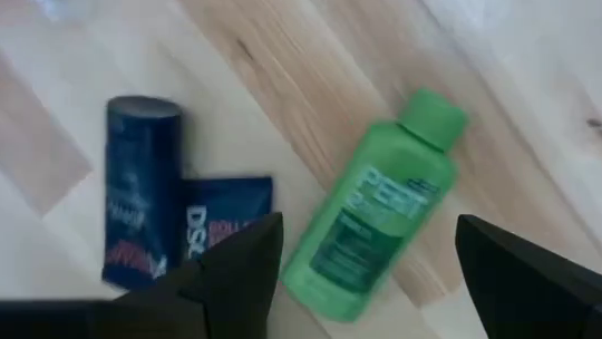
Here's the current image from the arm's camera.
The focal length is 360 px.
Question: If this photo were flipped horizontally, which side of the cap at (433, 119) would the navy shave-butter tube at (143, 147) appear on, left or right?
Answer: right

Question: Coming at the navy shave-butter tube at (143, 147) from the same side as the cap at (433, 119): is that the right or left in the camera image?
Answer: right

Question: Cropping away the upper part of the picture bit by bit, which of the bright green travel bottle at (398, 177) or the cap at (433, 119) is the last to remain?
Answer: the bright green travel bottle

